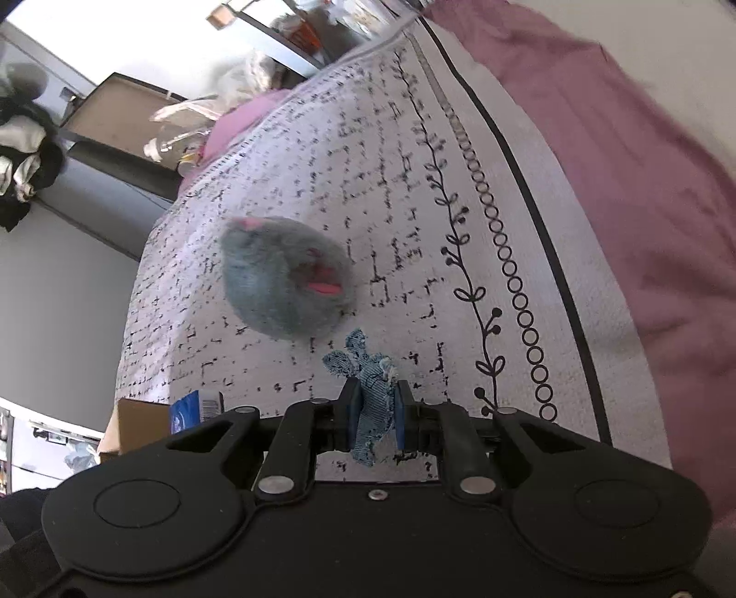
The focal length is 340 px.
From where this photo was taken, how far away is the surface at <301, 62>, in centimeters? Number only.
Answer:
59.9
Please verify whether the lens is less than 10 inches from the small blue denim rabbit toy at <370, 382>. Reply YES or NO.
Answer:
YES
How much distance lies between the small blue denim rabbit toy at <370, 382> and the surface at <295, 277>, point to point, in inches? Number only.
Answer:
4.2
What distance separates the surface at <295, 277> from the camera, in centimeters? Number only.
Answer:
21.6
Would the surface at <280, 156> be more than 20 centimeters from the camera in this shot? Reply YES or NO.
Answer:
YES
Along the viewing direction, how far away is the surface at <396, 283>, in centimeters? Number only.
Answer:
24.2
